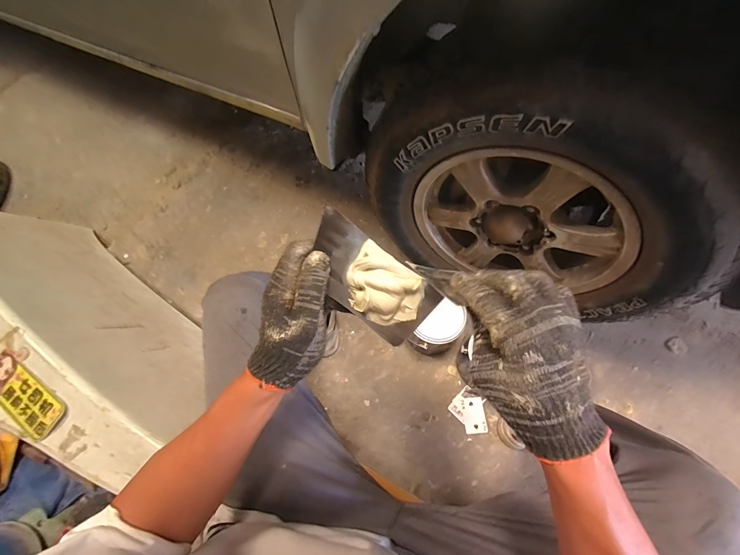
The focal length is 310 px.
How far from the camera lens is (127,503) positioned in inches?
11.00

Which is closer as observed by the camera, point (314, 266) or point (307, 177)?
point (314, 266)

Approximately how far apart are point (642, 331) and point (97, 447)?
1.27 m

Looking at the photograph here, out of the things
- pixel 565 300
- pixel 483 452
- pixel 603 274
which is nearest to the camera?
pixel 565 300

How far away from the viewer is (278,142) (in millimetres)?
1190

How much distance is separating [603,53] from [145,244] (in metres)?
1.15

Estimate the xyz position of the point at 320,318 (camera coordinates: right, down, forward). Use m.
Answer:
(-0.042, 0.035, 0.267)

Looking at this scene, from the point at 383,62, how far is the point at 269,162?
58.8 cm

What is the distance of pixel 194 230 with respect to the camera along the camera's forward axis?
1018 mm

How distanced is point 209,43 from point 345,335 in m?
1.10

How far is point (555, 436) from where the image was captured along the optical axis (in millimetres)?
223

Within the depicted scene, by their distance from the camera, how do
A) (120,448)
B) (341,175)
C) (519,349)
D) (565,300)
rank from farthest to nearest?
(341,175)
(120,448)
(565,300)
(519,349)

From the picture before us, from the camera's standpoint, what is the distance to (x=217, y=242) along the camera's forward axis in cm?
102.7

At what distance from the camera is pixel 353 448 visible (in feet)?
2.57

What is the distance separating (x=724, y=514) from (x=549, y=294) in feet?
1.07

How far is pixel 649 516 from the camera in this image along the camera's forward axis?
0.34 metres

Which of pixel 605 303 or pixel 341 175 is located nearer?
pixel 605 303

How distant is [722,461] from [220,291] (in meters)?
1.19

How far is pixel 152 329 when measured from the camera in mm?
722

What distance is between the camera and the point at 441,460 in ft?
2.50

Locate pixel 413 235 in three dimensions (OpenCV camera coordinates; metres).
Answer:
(0.111, -0.106, 0.801)

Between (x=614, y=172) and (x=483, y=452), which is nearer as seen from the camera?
(x=614, y=172)

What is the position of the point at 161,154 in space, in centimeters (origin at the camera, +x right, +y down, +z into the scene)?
(-81.8, -48.3, 122.7)
